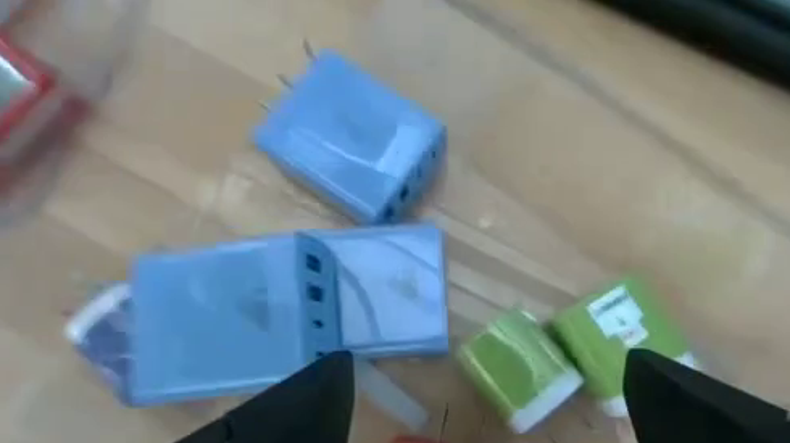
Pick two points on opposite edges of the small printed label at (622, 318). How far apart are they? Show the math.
Actual size ~ 1.4 cm
Opposite edges: (603, 331), (639, 307)
Apparent size = sqrt((639 - 603)**2 + (331 - 307)**2) = 43 px
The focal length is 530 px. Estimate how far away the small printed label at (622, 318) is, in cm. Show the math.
Depth = focal length * actual size / apparent size = 530 * 1.4 / 43 = 17.3 cm
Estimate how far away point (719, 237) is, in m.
0.21
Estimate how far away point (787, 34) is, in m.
0.20
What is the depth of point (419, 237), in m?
0.18
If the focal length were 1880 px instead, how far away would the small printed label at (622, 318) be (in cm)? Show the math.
Depth = focal length * actual size / apparent size = 1880 * 1.4 / 43 = 61.2 cm
